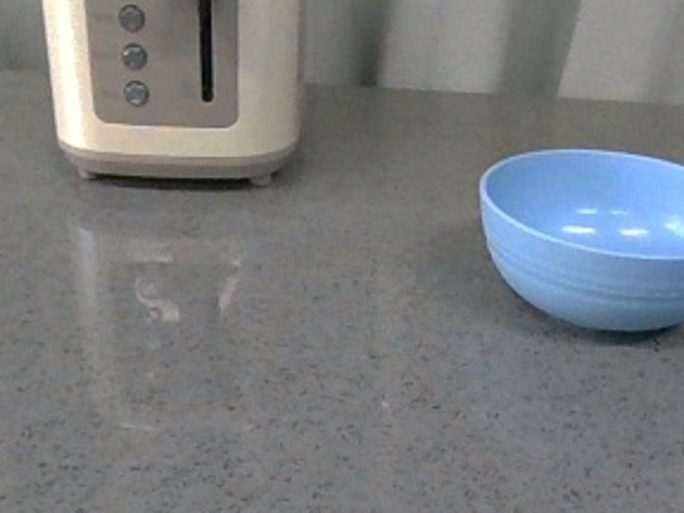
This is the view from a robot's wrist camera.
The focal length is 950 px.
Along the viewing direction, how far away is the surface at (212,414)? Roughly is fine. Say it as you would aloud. thirty-eight centimetres
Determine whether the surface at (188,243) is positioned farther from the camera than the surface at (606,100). nope
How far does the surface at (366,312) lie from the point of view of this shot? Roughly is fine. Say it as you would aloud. forty-six centimetres
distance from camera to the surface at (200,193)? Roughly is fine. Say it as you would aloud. sixty centimetres
